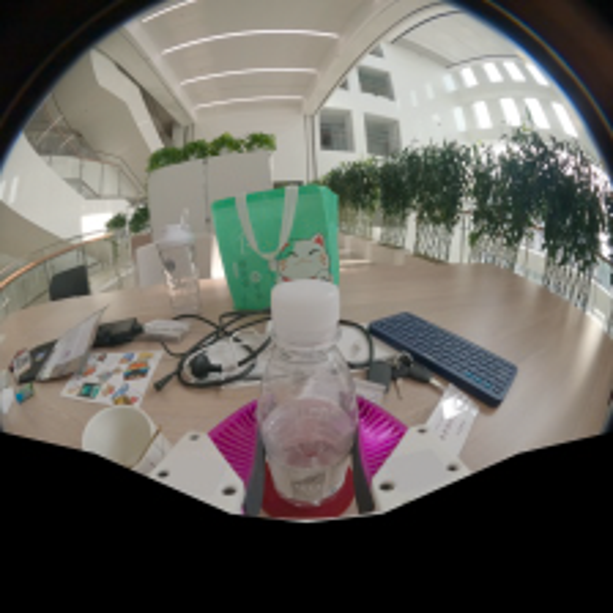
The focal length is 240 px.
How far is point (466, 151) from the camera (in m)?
1.636
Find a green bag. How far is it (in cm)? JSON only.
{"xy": [264, 239], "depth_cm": 45.0}
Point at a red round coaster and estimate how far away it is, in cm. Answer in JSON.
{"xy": [272, 504], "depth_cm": 14.3}
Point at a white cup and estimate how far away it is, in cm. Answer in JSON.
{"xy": [127, 436], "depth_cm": 14.1}
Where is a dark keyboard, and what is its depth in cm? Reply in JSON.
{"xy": [477, 370], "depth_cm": 26.5}
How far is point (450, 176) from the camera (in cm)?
192.2
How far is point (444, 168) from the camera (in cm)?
194.4
